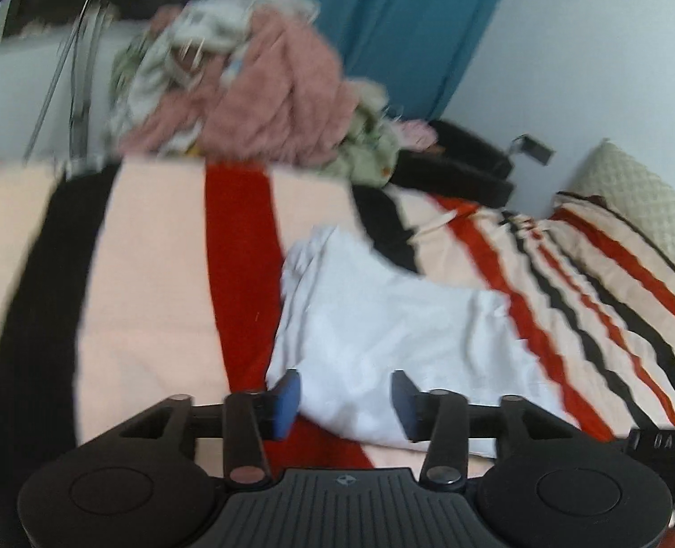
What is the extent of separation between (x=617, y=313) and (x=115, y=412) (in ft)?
3.345

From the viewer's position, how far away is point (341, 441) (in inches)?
8.59

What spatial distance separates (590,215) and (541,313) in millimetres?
727

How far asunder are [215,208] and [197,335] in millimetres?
178

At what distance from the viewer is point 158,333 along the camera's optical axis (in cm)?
22.2

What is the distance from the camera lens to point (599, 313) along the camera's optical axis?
24.32 inches

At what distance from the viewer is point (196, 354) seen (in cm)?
22.5

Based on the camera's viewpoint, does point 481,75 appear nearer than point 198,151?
No

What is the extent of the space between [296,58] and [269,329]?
2.855ft

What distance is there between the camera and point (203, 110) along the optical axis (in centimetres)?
83.8

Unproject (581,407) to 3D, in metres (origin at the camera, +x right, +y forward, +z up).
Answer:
(0.326, 0.333, -0.172)

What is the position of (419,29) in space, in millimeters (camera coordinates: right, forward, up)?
(400, 1339, 1260)

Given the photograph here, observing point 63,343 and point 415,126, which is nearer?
point 63,343

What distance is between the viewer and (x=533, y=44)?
1188 mm

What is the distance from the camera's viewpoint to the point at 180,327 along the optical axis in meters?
0.237

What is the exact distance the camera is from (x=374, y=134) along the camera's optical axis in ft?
3.779

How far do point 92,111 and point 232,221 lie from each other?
3.849 ft

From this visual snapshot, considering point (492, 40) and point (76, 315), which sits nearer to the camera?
point (76, 315)

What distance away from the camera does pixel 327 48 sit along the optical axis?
950 mm

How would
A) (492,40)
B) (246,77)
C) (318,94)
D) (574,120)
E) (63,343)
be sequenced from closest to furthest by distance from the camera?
(63,343), (246,77), (318,94), (574,120), (492,40)

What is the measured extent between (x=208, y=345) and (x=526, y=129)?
5.495 ft

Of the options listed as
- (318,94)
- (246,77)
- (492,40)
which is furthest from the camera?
(492,40)

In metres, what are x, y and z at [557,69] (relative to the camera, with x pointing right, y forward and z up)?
(1.031, 1.118, 1.012)
